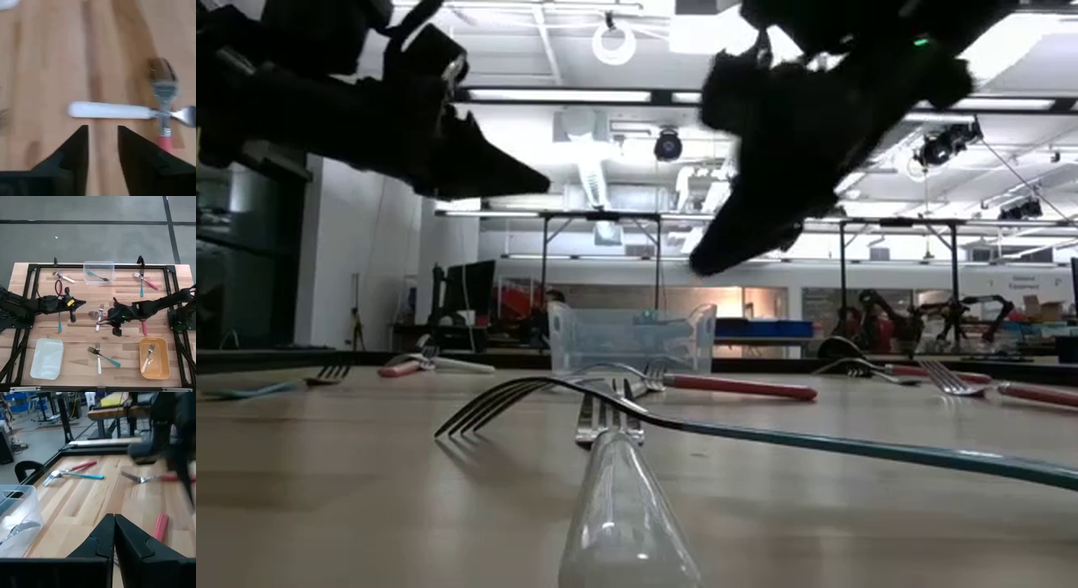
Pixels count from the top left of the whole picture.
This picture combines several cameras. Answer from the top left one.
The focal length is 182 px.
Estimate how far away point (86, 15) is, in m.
0.259
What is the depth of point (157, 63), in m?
0.210
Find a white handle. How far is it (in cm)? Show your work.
Location: (109, 109)
Opposite edges: (68, 109), (157, 112)
Span in the image = √((157 − 68)² + (112 − 109)²) = 89 px
Real span ≈ 9.3 cm
Distance = focal length × real span / span in the image = 182 × 9.3 / 89 = 19.0 cm
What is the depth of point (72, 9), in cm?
26.7
